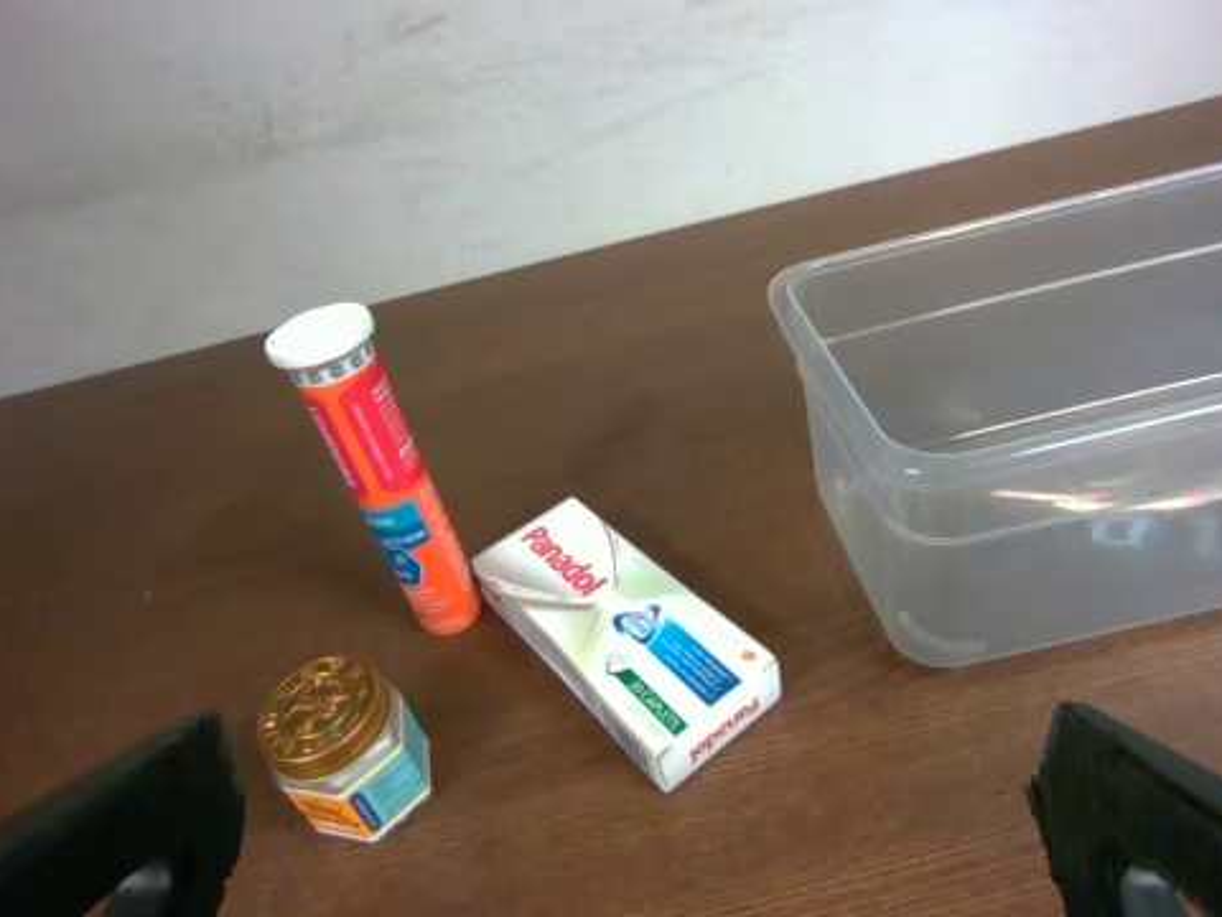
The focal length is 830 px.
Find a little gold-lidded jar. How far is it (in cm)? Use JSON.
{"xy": [342, 737], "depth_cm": 24.3}
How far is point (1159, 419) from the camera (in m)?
0.214
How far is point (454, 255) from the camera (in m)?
0.616
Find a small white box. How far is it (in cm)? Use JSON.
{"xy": [670, 673], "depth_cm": 26.7}
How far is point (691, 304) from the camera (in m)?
0.513
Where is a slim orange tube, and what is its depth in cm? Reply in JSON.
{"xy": [319, 345], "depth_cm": 25.6}
